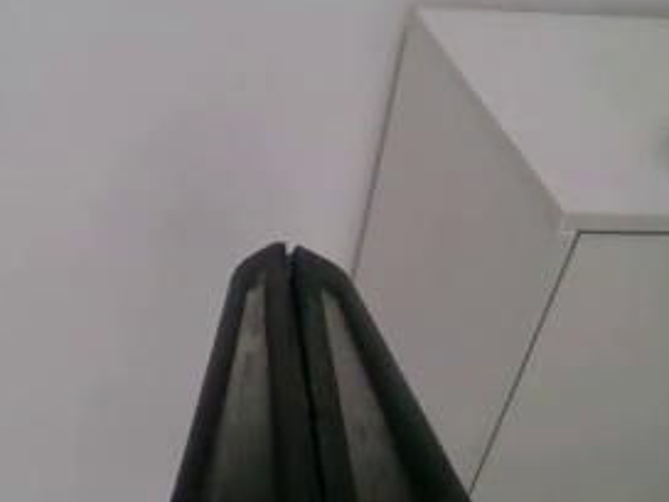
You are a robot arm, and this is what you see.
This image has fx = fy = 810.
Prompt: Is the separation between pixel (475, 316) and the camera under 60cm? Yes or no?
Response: yes

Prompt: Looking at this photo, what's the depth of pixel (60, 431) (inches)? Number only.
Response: 28

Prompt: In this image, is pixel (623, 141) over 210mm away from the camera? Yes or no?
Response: yes

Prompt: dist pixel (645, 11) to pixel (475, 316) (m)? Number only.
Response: 0.28

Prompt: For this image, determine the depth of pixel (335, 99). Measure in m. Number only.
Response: 0.57

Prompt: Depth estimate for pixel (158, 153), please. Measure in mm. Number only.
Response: 564

